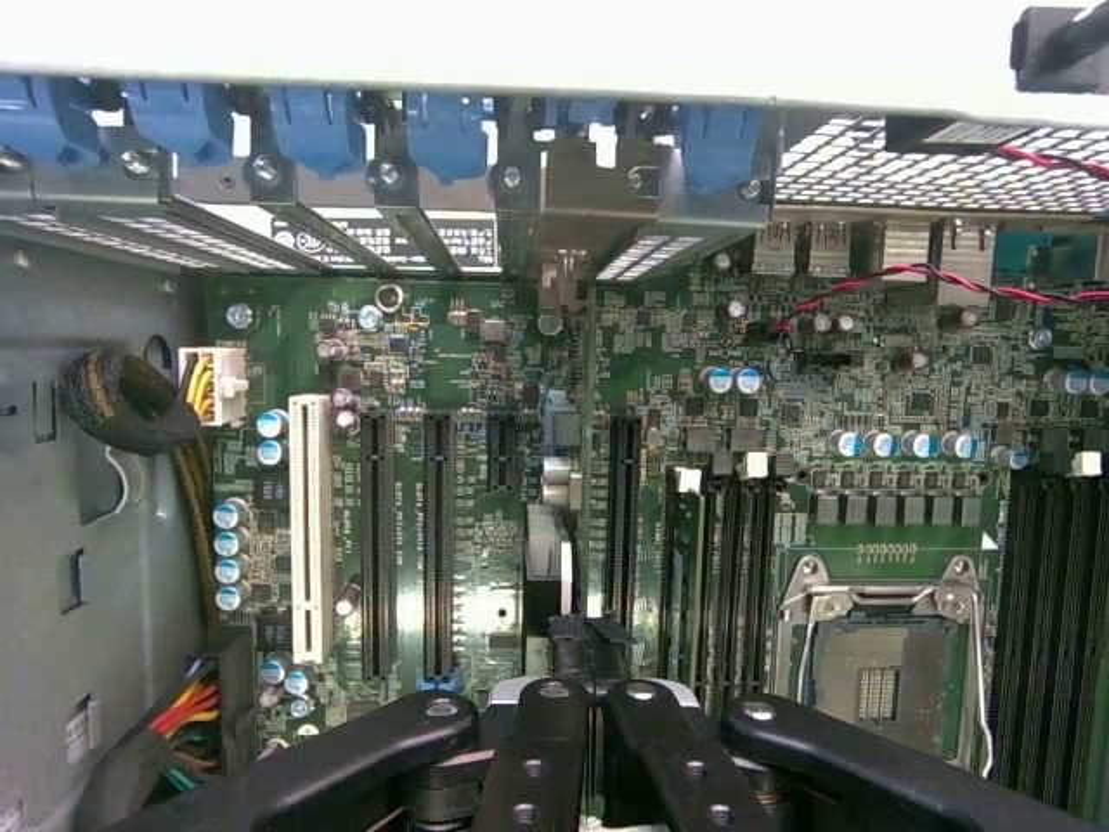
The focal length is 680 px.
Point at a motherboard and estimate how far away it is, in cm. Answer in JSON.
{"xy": [771, 498], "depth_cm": 22.8}
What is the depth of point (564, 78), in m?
0.073
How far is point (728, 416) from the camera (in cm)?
23.2
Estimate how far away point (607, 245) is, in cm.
14.5
